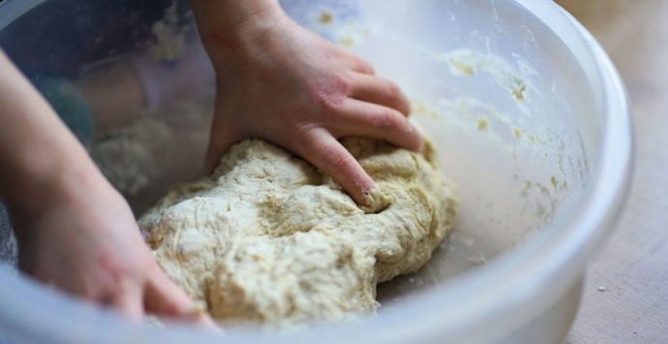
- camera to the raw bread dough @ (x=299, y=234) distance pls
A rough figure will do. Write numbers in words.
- Six hundred sixty-eight millimetres.
